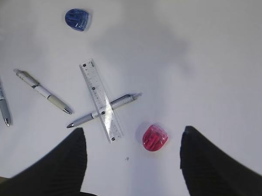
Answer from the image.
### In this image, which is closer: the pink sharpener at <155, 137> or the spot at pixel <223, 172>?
The spot at pixel <223, 172>.

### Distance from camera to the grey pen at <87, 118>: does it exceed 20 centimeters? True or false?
True.

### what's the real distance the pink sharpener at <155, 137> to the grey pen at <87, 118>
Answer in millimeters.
Roughly 129 millimeters.

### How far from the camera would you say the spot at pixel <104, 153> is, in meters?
Roughly 0.397 meters.

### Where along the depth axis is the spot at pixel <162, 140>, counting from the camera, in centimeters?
Roughly 36.4 centimeters.

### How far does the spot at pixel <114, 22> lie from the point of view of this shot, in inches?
Roughly 15.6 inches.

